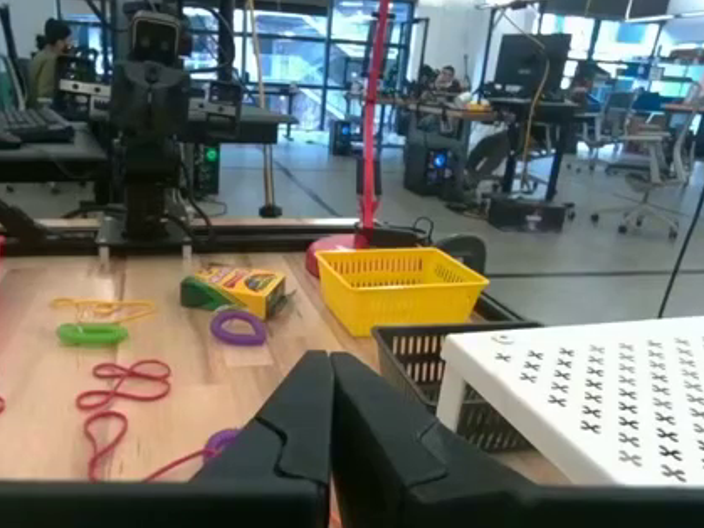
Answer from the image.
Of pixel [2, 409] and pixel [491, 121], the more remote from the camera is pixel [491, 121].
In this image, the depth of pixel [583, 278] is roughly 11.2 ft.
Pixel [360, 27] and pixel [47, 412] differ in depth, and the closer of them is pixel [47, 412].
